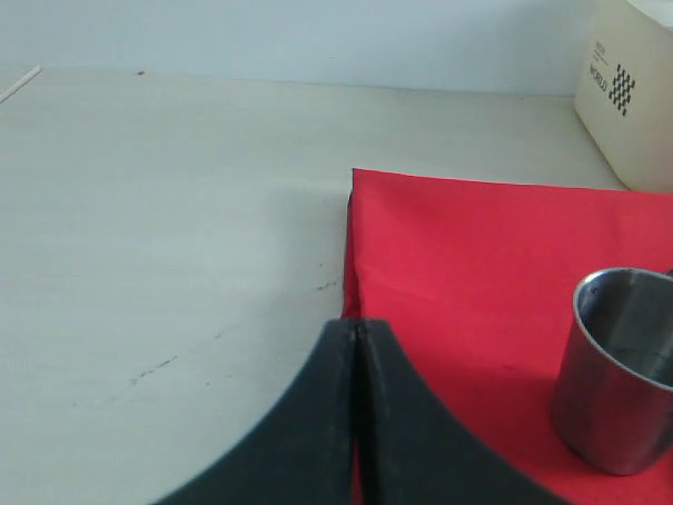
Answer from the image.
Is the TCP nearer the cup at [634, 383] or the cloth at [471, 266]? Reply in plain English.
It's the cup.
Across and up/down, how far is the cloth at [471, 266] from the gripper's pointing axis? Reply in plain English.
It's 8.3 cm right and 10.2 cm down.
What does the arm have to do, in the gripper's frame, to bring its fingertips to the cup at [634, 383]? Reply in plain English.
Move the gripper 11.6 cm right, 7.6 cm down and 9.1 cm forward.
